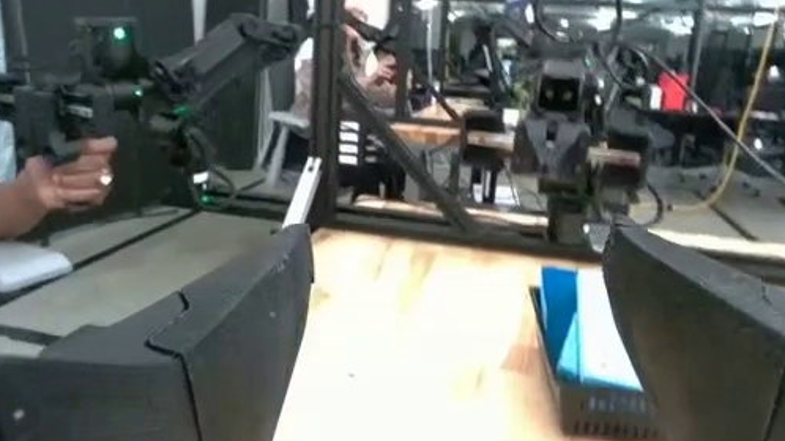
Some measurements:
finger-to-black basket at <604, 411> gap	32.8 cm
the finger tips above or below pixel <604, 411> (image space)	above
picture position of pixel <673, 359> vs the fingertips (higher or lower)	lower
